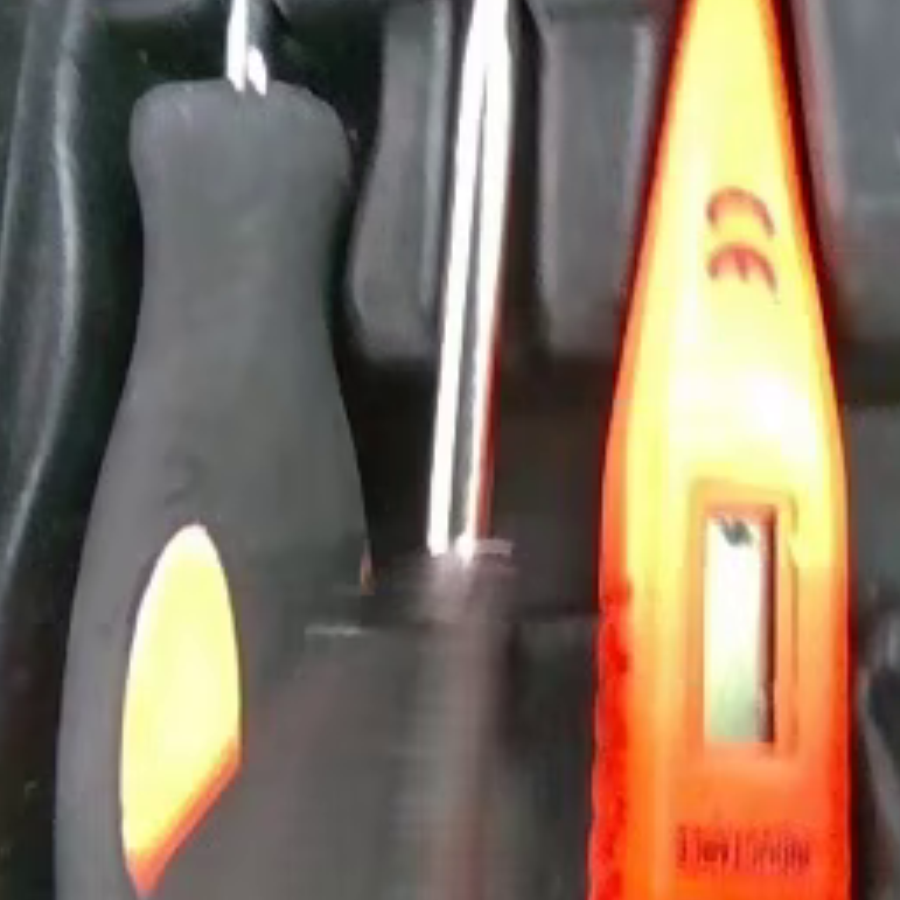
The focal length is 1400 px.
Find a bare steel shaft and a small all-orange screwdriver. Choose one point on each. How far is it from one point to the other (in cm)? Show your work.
Bare steel shaft: at (481, 162), depth ≈ 11.3 cm
Small all-orange screwdriver: at (719, 656), depth ≈ 9.3 cm
Difference across the image ≈ 4.2 cm
Depth difference = 11.3 − 9.3 = 2.0 cm
Straight-line distance = √(difference across the image² + depth difference²) = √(4.2² + 2.0²) = 4.7 cm
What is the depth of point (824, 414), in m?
0.101
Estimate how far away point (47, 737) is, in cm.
10.8
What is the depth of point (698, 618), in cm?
9.4
